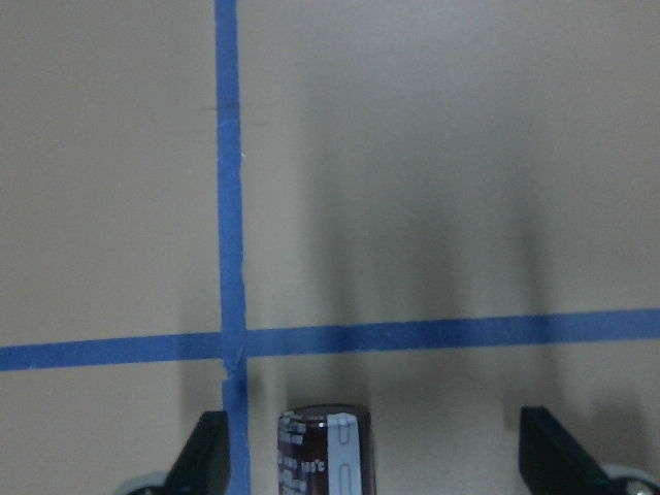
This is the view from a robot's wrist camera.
<question>Where is the capacitor left-right relative to the gripper fingers, and how far in meters?</question>
<answer>left by 0.015</answer>
